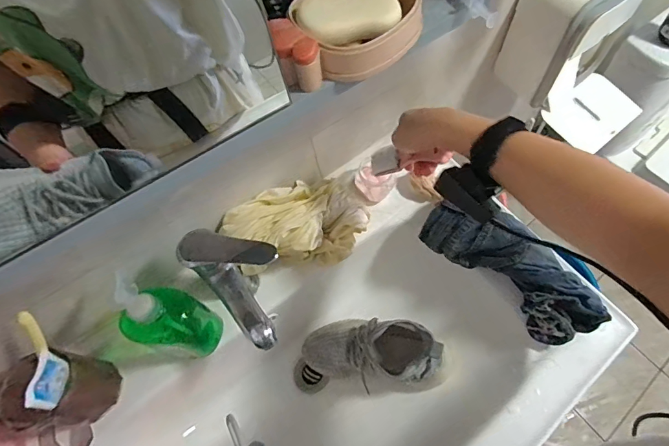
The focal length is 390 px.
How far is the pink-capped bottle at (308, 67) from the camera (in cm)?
31.6
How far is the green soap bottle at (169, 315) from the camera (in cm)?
47.6
